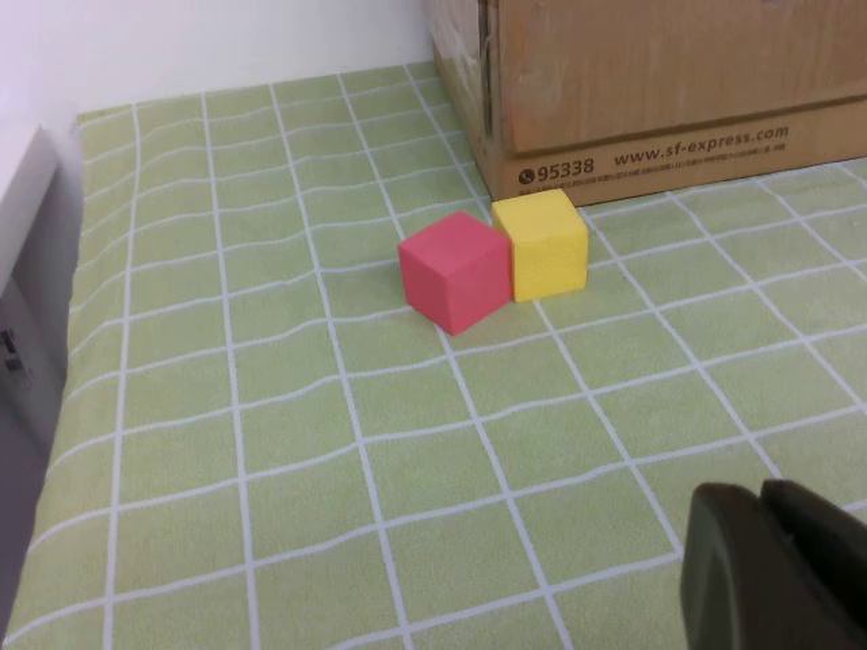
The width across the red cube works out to 2.3 inches.
